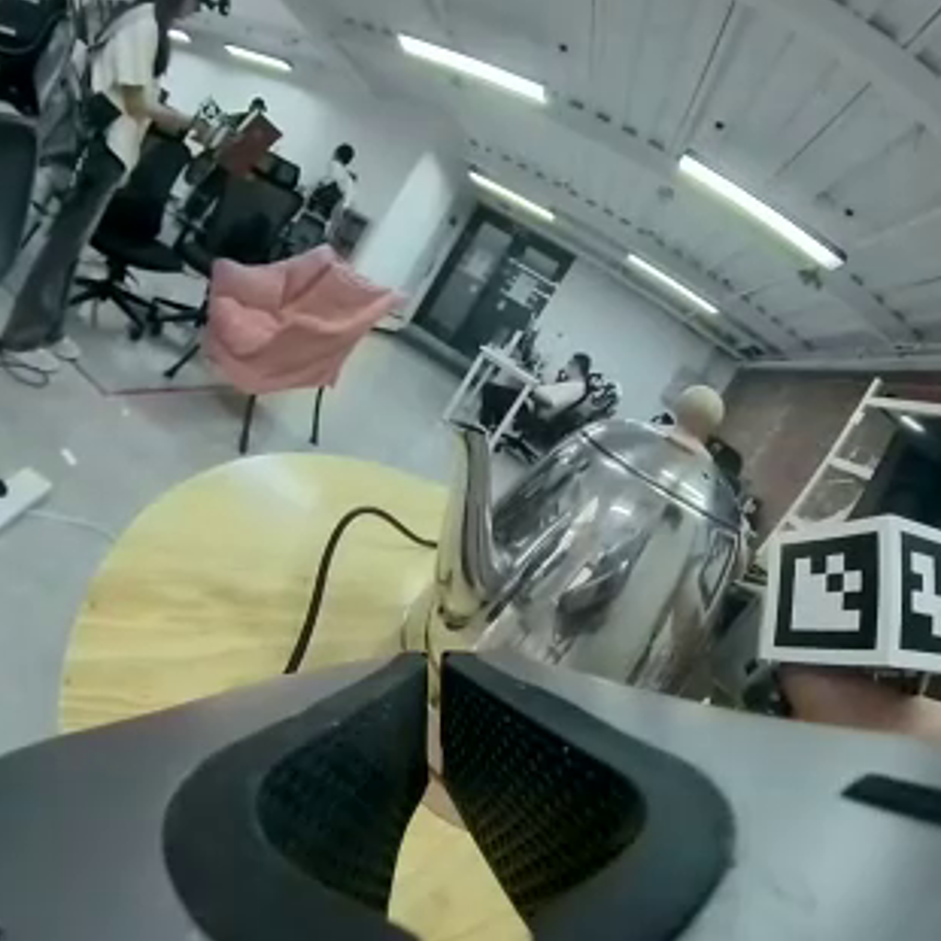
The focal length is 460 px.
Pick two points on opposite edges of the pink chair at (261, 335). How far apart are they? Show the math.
True span ≈ 64.6 cm
Opposite edges: (206, 305), (336, 378)
Apparent span = √((336 − 206)² + (378 − 305)²) = 149 px
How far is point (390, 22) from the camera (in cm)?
331.7
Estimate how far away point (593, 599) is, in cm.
17.9
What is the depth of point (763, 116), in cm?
205.2
